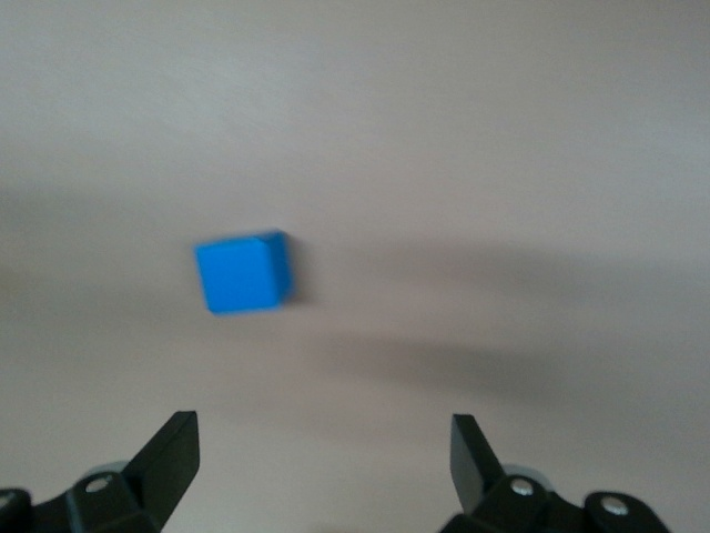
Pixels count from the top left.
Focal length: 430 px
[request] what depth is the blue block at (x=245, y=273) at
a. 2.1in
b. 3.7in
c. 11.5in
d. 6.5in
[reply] c. 11.5in
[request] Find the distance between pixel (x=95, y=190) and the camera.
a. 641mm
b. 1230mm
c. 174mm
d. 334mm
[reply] d. 334mm
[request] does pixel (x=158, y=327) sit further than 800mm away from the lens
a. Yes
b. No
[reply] b. No
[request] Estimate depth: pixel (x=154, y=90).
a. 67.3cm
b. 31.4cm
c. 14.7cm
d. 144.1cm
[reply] b. 31.4cm
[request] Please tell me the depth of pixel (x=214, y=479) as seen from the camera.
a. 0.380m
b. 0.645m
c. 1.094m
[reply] a. 0.380m
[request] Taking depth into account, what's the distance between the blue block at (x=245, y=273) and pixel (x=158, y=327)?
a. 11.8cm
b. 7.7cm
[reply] a. 11.8cm
